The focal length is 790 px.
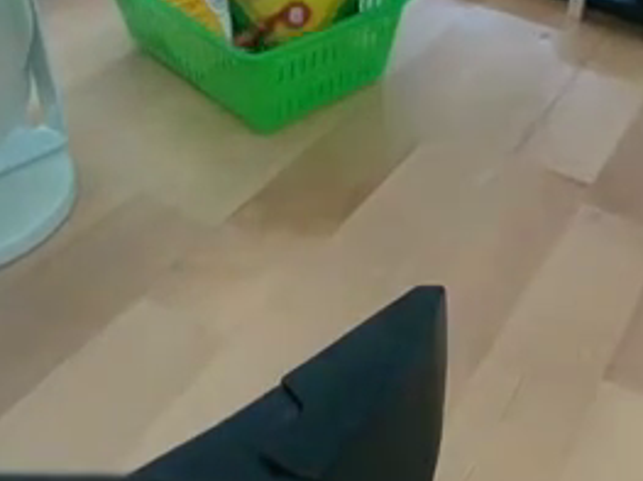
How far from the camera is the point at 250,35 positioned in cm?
43.9

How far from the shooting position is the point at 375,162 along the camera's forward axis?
417mm

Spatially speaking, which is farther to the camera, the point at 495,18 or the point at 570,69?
the point at 495,18

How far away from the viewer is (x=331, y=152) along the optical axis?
1.390 feet

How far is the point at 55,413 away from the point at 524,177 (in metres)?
0.236

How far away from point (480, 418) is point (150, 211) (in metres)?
0.187

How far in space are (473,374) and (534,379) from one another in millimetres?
25

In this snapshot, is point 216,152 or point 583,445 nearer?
point 583,445

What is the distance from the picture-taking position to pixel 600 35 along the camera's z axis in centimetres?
50.9

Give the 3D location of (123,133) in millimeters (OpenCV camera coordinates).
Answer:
(-99, -57, 442)

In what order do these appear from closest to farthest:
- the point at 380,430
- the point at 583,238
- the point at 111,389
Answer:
the point at 380,430
the point at 111,389
the point at 583,238

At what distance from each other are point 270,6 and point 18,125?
13.3cm

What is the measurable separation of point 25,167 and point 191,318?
0.395 ft

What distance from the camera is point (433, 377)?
0.303 ft

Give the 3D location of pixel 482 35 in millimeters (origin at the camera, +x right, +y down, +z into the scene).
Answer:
(107, -136, 511)

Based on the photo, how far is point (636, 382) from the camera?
0.306m

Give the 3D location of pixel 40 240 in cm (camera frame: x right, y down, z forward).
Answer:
(-11.8, -0.1, 38.3)

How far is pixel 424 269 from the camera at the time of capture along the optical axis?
0.360 meters

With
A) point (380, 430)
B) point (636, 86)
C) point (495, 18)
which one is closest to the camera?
point (380, 430)

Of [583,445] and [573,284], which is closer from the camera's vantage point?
[583,445]

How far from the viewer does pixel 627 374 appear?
310 mm

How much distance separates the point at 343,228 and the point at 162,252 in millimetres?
80

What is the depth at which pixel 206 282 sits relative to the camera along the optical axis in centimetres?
36.3
